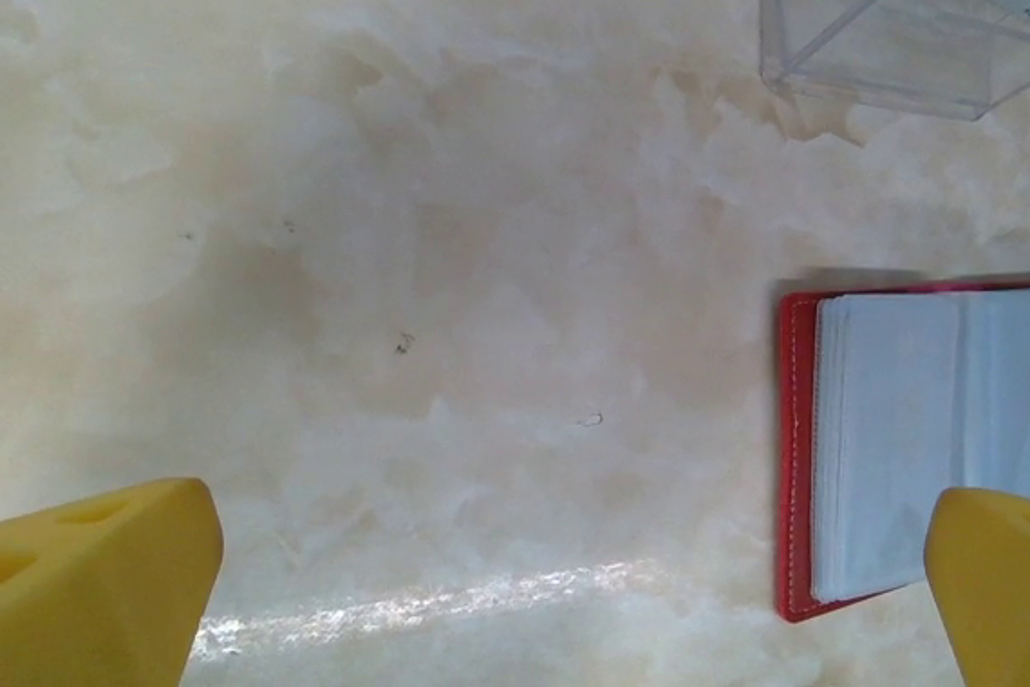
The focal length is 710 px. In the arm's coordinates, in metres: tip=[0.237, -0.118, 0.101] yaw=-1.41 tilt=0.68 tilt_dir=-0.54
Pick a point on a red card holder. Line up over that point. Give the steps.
Red card holder: at (797, 602)
Going straight down, the gripper lands at: (398, 415)
Gap right in the image ≈ 0.126 m
Gap up in the image ≈ -0.066 m
Image right, in the arm's axes = (cos(yaw), sin(yaw)) = (cos(-1.41), sin(-1.41)) = (0.160, -0.987)
Image up, in the arm's axes = (-sin(yaw), cos(yaw)) = (0.987, 0.160)
Move = gap right * image right + gap up * image up = 0.126 * (0.160, -0.987) + (-0.066) * (0.987, 0.160) = (-0.045, -0.135) m
Goal = tip + move = (0.237, -0.118) + (-0.045, -0.135) = (0.192, -0.253) m
Distance to move = sqrt((-0.045)^2 + (-0.135)^2) = 0.142 m
Already lined up (within 0.02 m)? 0.142 >= 0.02, so no
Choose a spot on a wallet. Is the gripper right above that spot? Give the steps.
Wallet: at (922, 391)
Going straight down, the gripper lands at: (398, 415)
Gap right in the image ≈ 0.171 m
Gap up in the image ≈ -0.001 m
Image right, in the arm's axes = (cos(yaw), sin(yaw)) = (cos(-1.41), sin(-1.41)) = (0.160, -0.987)
Image up, in the arm's axes = (-sin(yaw), cos(yaw)) = (0.987, 0.160)
Move = gap right * image right + gap up * image up = 0.171 * (0.160, -0.987) + (-0.001) * (0.987, 0.160) = (0.026, -0.169) m
Goal = tip + move = (0.237, -0.118) + (0.026, -0.169) = (0.263, -0.287) m
Distance to move = sqrt(0.026^2 + (-0.169)^2) = 0.171 m
Lined up (within 0.02 m)? 0.171 >= 0.02, so no
